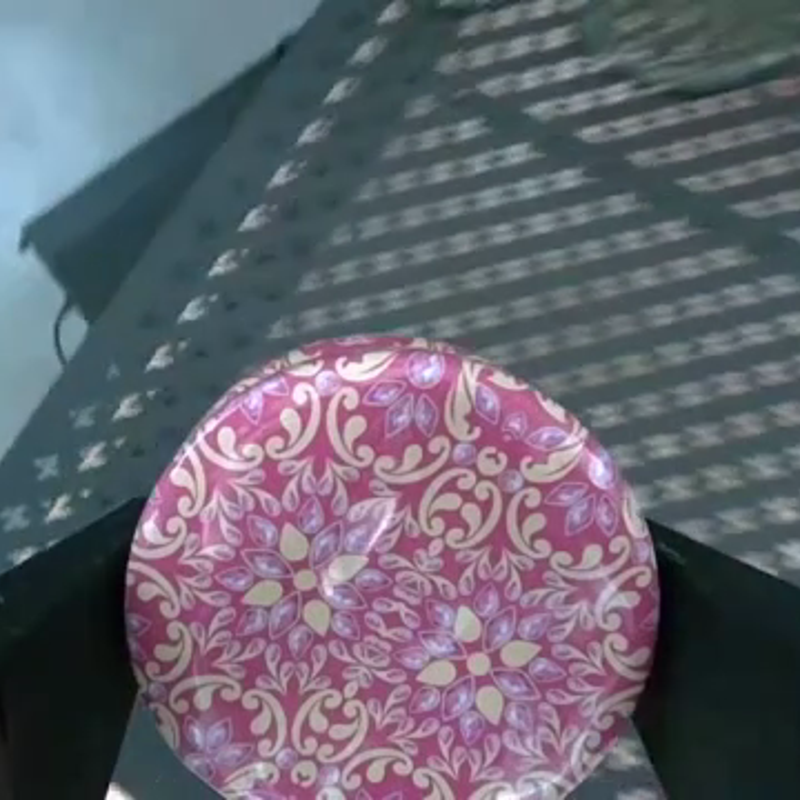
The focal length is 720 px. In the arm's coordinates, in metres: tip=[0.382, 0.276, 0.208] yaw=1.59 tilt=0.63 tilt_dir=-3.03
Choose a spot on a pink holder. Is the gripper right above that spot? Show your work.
Pink holder: pixel (392, 565)
Spot straight below the gripper: (371, 533)
Offset right in the picture: about 0.002 m
Offset up in the picture: about -0.006 m
Picture right, in the arm's axes = (cos(yaw), sin(yaw)) = (cos(1.59), sin(1.59)) = (-0.019, 1.000)
Picture up, in the arm's axes = (-sin(yaw), cos(yaw)) = (-1.000, -0.019)
Move = offset right * picture right + offset up * picture up = 0.002 * (-0.019, 1.000) + (-0.006) * (-1.000, -0.019) = (0.006, 0.002) m
New position = tip + move = (0.382, 0.276) + (0.006, 0.002) = (0.388, 0.278) m
Distance to move = sqrt(0.006^2 + 0.002^2) = 0.006 m
Lined up (within 0.02 m)? 0.006 < 0.02, so yes
